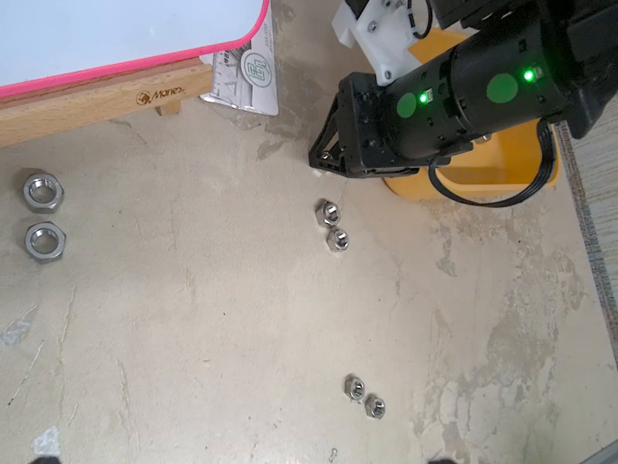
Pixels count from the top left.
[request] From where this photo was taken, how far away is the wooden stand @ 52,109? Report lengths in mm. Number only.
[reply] 203
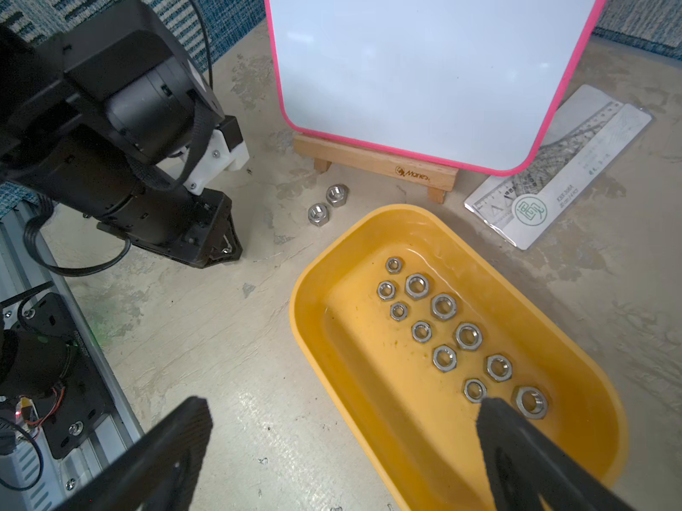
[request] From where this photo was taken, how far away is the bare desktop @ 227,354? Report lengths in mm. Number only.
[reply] 331
